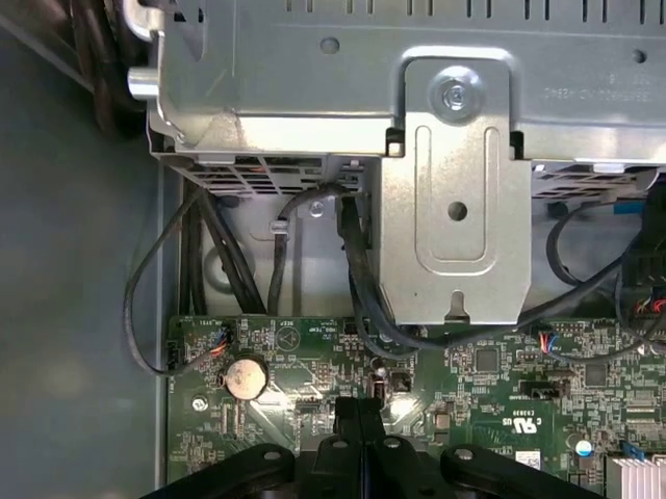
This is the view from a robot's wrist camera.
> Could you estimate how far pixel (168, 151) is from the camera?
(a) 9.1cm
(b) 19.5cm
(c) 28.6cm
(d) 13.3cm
(d)
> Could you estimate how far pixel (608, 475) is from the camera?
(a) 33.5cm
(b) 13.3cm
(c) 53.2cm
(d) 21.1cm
(d)
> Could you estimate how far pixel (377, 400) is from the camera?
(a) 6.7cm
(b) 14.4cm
(b)
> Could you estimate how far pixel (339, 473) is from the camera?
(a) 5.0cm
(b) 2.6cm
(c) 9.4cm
(c)
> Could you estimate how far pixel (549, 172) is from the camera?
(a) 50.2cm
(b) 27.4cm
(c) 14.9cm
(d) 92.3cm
(c)
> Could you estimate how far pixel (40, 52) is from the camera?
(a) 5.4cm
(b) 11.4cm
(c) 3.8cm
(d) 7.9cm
(b)
